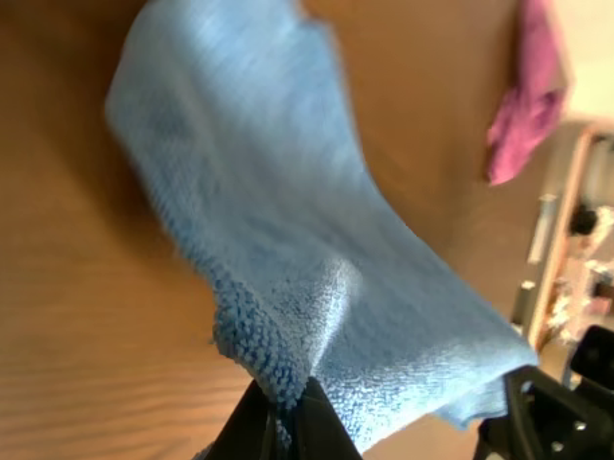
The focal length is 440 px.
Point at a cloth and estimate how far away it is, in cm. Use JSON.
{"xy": [532, 105], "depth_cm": 56.5}
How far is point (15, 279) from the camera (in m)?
0.175
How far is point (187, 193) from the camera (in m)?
0.192
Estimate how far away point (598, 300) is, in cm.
163.4
